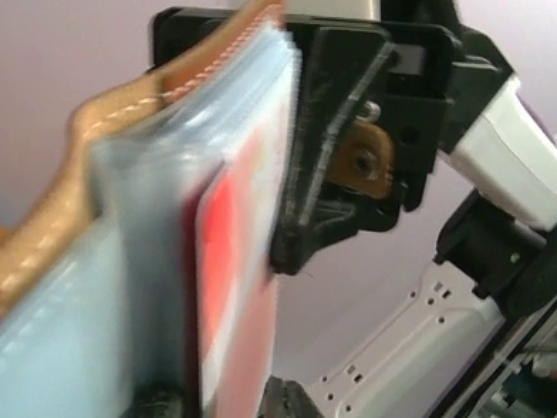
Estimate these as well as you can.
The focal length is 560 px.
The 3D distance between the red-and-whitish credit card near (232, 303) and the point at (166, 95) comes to 3.5 cm.
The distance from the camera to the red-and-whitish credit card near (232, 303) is 8.8 cm.
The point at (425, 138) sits 18.8 cm from the camera.
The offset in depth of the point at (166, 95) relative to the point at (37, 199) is -71.8 cm.
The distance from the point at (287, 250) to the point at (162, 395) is 4.6 cm.
